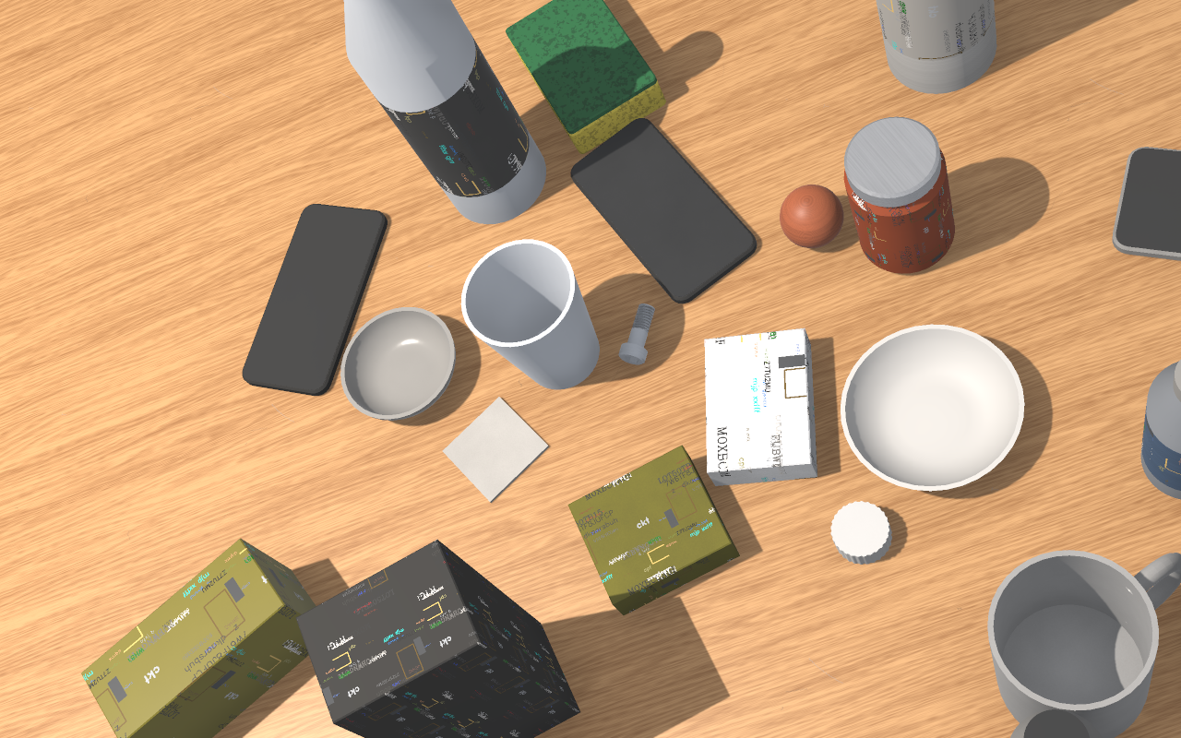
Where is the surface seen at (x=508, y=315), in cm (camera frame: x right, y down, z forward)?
(-5.6, -3.7, 101.2)

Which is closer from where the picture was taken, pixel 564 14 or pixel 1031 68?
pixel 1031 68

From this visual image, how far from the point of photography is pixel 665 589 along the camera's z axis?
93.7 cm

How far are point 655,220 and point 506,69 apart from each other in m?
0.199

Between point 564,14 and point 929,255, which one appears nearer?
point 929,255

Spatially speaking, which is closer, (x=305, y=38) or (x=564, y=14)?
(x=564, y=14)

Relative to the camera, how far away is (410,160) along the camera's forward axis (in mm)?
1144

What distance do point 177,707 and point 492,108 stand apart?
1.445 ft

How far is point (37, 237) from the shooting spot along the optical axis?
1.223 m

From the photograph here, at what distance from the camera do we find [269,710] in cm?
99.0

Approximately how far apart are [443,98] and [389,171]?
0.196m

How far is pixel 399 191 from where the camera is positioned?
3.725ft

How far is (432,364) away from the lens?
1.059m

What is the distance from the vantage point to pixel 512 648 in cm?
83.6

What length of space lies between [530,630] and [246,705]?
217 mm

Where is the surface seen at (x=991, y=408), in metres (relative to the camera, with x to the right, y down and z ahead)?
(0.250, 0.024, 0.926)

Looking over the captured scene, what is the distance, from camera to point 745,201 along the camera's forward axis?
104.4cm
